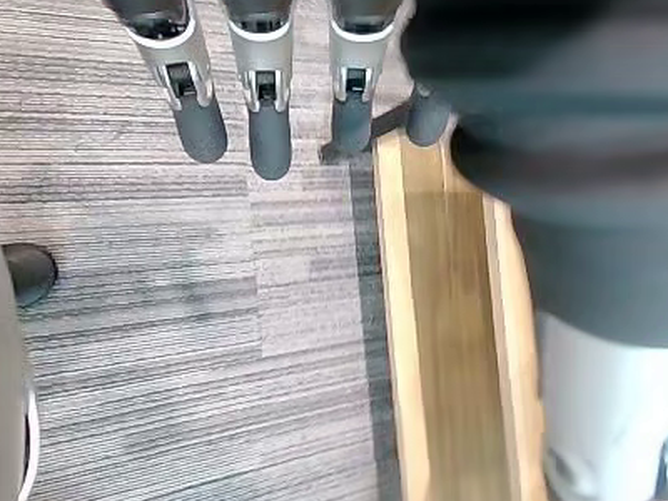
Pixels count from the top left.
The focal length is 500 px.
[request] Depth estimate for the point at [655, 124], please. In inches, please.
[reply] I'd estimate 2.1 in.
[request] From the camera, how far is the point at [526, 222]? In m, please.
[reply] 0.067 m.
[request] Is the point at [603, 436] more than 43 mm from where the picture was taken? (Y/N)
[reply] Y.
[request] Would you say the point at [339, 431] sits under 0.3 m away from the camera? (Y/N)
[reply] N.
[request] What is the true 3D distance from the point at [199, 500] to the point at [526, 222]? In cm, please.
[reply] Estimated: 59.5 cm.
